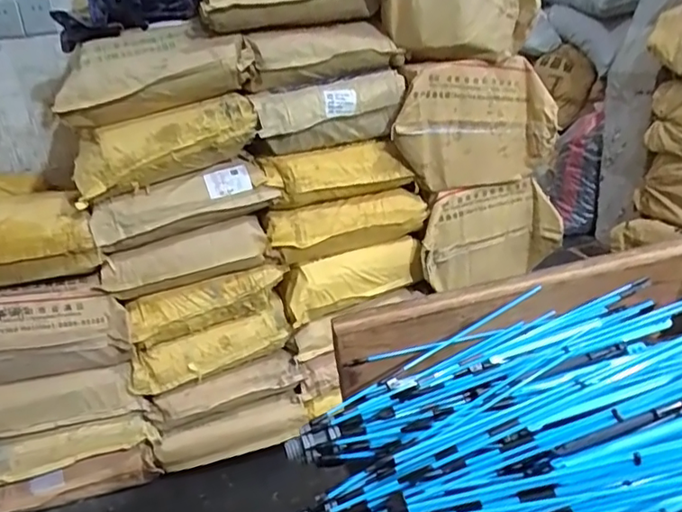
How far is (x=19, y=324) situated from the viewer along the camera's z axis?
123.3 cm

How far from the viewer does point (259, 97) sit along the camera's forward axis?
1.352m

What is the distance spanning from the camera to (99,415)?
4.444 ft

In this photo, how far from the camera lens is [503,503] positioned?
0.331 metres

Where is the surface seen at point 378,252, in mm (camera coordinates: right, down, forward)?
(102, -9, 1500)

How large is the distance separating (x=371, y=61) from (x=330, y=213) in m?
0.385

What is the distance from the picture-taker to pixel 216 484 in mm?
1410

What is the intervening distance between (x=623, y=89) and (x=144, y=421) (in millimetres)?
2101

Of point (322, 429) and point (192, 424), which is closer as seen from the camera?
point (322, 429)

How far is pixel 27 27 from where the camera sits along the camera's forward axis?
1399mm

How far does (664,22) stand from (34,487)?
7.914 ft

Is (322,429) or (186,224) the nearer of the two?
(322,429)

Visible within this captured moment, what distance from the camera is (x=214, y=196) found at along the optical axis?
4.310 feet

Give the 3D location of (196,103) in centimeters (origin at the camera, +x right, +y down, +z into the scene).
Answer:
(-33.2, -35.2, 128.7)

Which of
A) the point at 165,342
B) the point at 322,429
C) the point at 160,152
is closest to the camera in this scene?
the point at 322,429

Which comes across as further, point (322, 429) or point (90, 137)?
point (90, 137)

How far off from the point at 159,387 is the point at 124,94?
0.693 meters

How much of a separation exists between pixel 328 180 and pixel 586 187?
60.79 inches

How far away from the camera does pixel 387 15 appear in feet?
4.349

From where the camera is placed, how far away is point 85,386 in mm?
1329

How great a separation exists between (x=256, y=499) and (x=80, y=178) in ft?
2.766

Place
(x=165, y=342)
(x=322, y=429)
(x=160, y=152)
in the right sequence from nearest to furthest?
(x=322, y=429) → (x=160, y=152) → (x=165, y=342)

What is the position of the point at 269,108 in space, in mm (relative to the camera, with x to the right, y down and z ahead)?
(-164, -340, 1292)
